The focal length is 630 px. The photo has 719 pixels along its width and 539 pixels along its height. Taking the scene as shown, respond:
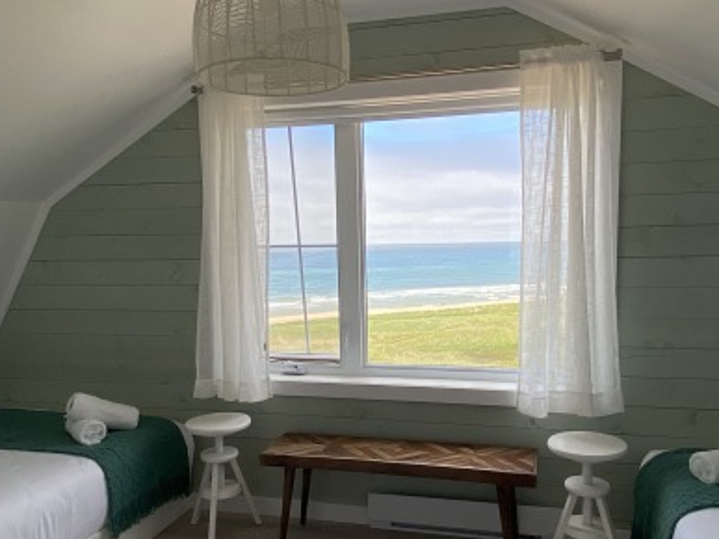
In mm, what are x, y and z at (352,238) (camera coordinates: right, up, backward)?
(-34, 145, -3018)

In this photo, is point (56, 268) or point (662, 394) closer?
point (662, 394)

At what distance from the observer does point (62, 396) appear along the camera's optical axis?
3404mm

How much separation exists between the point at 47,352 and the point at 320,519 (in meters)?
1.71

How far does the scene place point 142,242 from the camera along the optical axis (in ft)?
10.4

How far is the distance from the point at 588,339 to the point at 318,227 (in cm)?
135

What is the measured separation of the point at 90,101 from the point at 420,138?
4.74 ft

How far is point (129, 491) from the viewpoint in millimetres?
2628

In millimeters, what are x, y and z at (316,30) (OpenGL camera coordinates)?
(-103, 578, -1544)

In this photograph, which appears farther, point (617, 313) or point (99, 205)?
point (99, 205)

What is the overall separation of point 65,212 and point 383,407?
1.90 metres

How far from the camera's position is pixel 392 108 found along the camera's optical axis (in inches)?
114

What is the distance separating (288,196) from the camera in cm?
310

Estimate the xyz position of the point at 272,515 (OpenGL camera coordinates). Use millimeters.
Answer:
(-427, -1207, -3068)

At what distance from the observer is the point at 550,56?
2.52 m

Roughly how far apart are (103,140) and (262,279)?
3.44 ft

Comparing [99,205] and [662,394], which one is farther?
[99,205]

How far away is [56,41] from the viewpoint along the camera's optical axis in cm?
224

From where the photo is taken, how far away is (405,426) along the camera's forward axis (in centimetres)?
290

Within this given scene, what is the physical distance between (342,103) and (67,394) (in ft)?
6.97

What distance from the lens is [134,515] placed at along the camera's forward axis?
266cm
